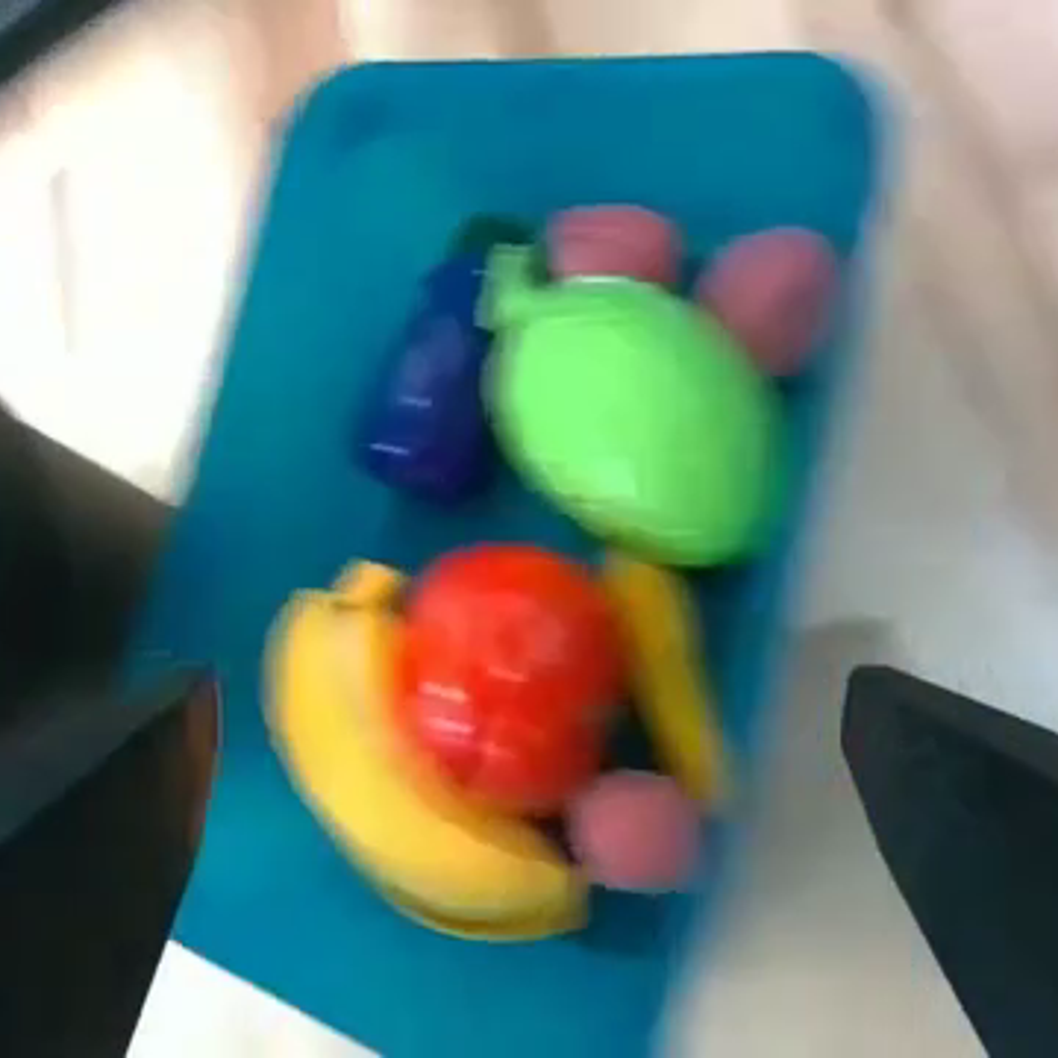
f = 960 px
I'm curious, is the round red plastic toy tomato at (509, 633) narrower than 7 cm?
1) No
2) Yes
2
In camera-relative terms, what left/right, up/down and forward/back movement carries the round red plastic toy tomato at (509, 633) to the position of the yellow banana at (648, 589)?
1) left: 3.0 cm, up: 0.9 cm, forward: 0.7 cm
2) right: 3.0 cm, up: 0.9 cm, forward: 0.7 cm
2
